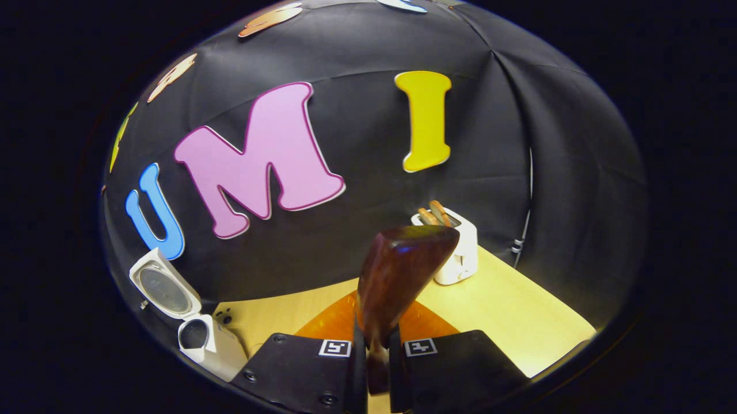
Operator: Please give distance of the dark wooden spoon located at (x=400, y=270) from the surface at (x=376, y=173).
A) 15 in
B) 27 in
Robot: A)
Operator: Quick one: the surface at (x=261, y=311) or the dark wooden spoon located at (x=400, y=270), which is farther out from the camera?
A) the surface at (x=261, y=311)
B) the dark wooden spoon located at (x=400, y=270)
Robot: A)
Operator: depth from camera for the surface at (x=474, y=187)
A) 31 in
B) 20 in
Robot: B)
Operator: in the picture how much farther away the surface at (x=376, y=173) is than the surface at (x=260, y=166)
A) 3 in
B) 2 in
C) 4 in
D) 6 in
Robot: C)
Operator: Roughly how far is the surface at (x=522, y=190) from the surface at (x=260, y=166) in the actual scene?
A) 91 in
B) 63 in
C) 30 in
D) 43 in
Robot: C)
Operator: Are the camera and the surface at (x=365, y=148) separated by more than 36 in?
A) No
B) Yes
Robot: A)
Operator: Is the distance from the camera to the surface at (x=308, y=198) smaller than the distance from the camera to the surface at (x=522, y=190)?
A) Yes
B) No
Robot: A)
